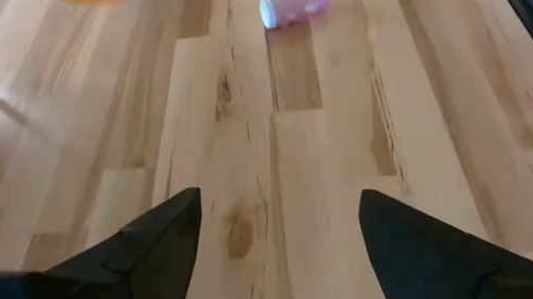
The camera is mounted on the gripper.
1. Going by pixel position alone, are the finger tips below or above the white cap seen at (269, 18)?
below
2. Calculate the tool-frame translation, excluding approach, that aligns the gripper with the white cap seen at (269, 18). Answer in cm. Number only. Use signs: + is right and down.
[0.1, -5.7]
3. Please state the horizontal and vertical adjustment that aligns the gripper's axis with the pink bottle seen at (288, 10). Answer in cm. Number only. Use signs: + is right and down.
[1.9, -6.5]
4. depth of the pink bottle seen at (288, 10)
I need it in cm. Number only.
32.3
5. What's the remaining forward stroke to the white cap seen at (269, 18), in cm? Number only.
24.4
